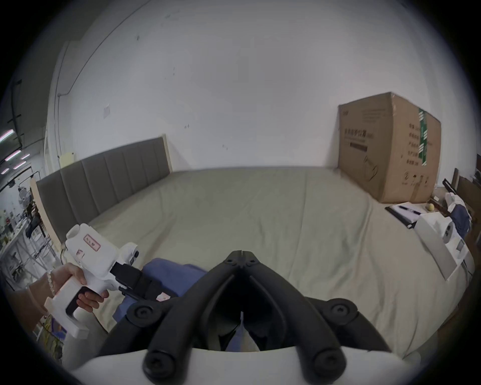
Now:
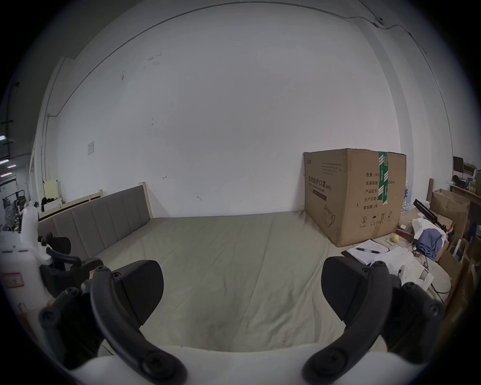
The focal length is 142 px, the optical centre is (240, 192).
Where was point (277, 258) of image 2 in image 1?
[320, 204]
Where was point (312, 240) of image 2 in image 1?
[353, 192]
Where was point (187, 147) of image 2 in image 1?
[212, 93]
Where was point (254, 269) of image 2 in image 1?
[295, 213]
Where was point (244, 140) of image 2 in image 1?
[276, 86]
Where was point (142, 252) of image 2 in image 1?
[158, 200]
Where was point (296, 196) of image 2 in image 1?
[330, 151]
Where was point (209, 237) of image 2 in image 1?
[237, 183]
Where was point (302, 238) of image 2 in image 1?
[342, 189]
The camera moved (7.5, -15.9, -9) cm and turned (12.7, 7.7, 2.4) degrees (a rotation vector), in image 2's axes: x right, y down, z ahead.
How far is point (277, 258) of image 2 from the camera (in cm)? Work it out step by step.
Match in image 1: (320, 204)
Lens distortion: too large to triangulate
Depth by eye ≈ 60.6 cm
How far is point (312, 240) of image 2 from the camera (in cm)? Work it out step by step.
Match in image 1: (353, 192)
Lens distortion: too large to triangulate
Depth by eye ≈ 70.5 cm
